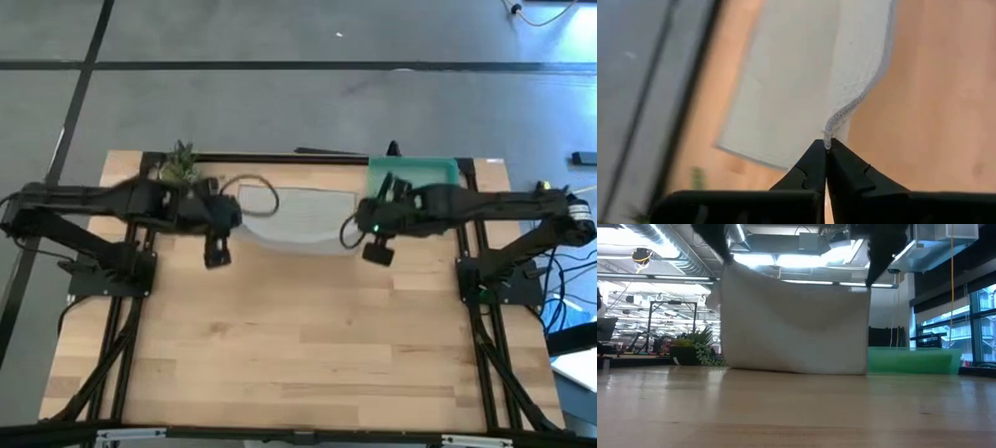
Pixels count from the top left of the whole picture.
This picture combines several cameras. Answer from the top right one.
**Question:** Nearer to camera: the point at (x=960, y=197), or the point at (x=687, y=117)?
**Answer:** point at (x=960, y=197)

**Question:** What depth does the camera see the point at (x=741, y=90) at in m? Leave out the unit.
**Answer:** 0.399

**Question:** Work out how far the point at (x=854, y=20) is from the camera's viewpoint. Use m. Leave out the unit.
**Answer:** 0.366

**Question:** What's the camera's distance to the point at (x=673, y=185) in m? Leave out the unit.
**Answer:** 0.396

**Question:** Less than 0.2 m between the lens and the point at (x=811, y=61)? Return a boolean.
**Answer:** False

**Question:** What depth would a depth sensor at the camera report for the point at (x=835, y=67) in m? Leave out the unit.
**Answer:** 0.358

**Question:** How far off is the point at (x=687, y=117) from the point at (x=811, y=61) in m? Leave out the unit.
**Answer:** 0.260

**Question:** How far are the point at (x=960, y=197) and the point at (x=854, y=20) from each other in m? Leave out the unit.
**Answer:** 0.379

